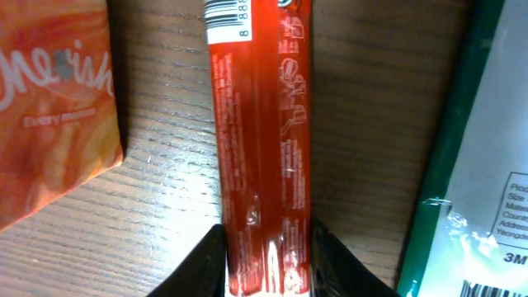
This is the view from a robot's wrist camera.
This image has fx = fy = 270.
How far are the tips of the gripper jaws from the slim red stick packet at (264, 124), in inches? 1.8
